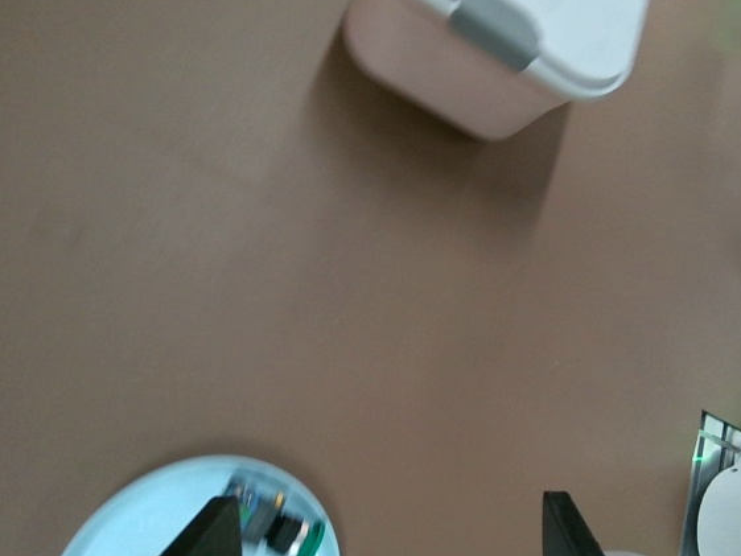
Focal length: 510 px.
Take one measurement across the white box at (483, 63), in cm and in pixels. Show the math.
Physical span ≈ 23.2 cm
Edges: (359, 63), (633, 63)
Span in pixels = 633 − 359 = 274 px
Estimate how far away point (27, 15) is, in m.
0.372
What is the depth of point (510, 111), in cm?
43.8
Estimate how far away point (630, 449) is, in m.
0.535
